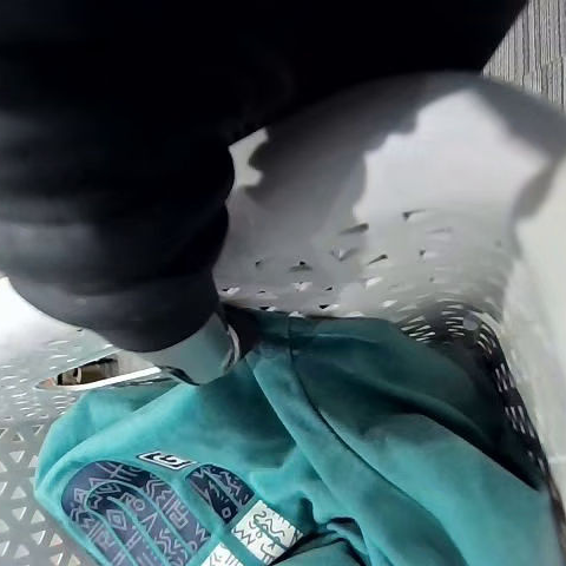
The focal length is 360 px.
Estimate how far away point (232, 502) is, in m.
0.164
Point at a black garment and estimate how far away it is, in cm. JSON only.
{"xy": [91, 117], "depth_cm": 3.6}
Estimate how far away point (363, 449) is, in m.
0.128
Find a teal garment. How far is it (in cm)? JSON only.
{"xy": [353, 445], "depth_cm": 12.8}
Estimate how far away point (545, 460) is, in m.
0.127
